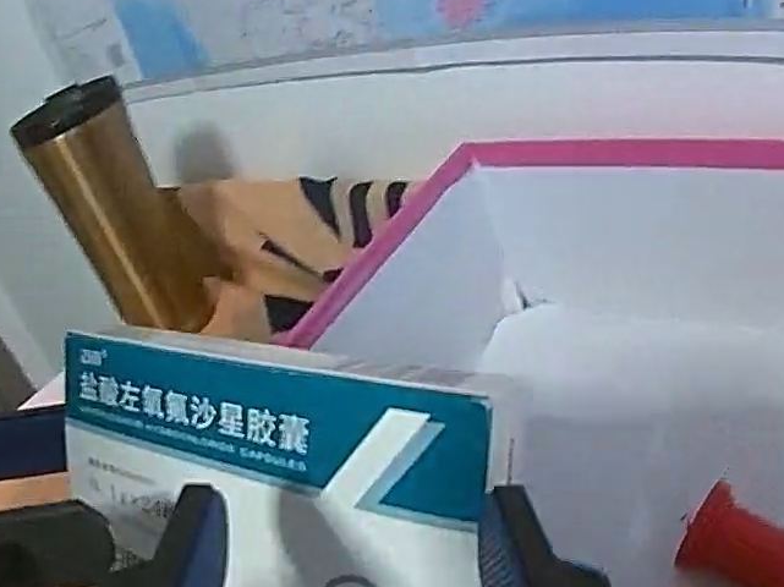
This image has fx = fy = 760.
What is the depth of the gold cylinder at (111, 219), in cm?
53.4
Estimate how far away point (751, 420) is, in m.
0.296
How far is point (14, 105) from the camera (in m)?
0.868
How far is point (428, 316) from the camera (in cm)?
36.2
